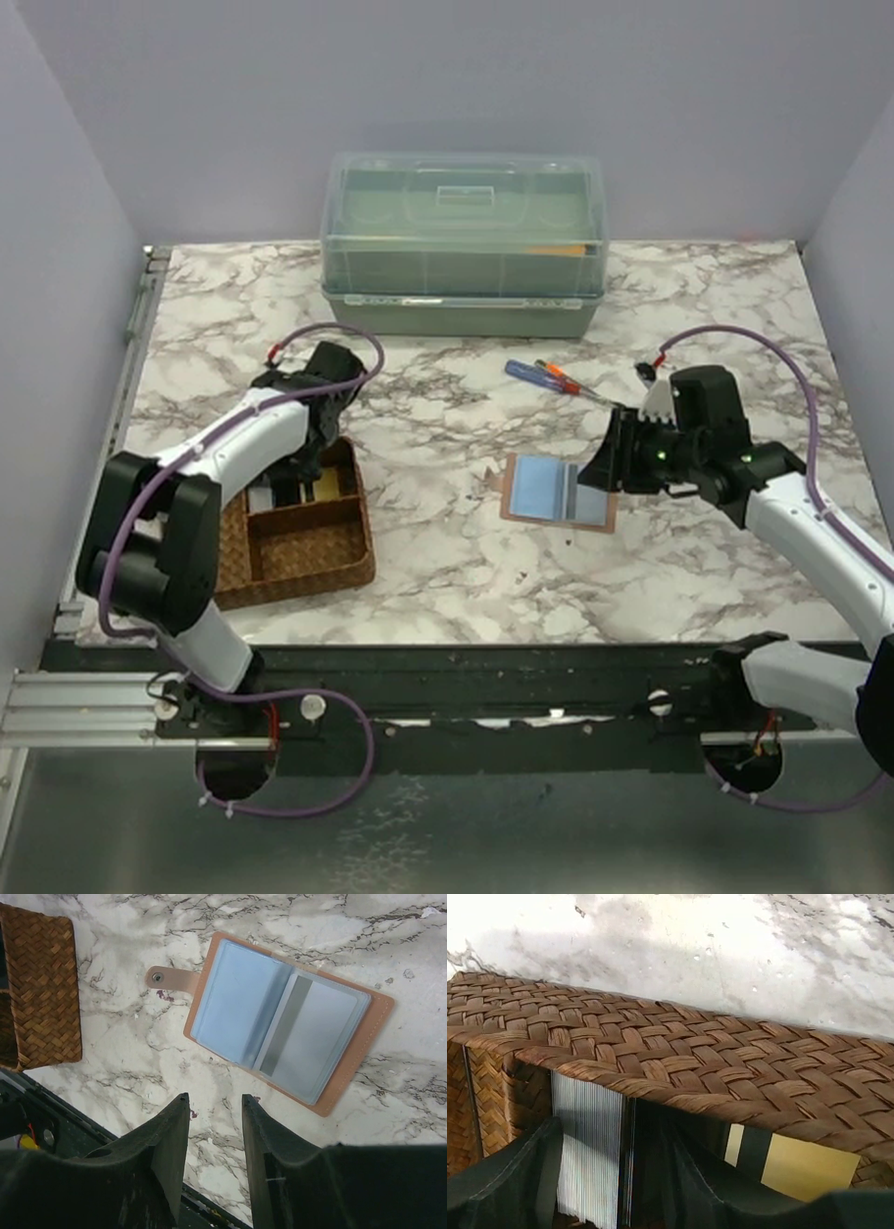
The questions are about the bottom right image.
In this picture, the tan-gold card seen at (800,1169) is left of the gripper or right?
right
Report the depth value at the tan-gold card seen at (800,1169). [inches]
6.7
